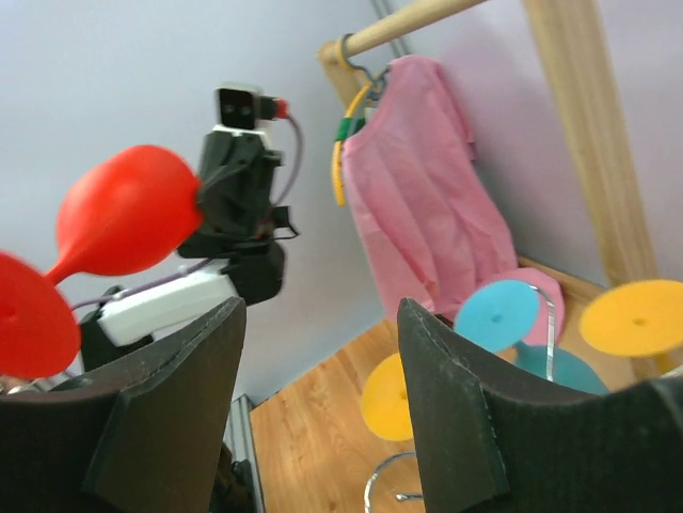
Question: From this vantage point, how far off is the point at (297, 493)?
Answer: Around 72.0 centimetres.

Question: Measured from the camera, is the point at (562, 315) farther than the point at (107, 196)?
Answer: yes

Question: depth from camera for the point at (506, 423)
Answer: Around 5.5 centimetres.

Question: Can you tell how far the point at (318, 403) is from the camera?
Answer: The point at (318, 403) sits about 87.8 centimetres away.

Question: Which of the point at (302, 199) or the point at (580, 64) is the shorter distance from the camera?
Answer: The point at (580, 64) is the nearer one.

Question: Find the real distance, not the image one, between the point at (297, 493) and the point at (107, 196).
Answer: Approximately 64.7 centimetres.

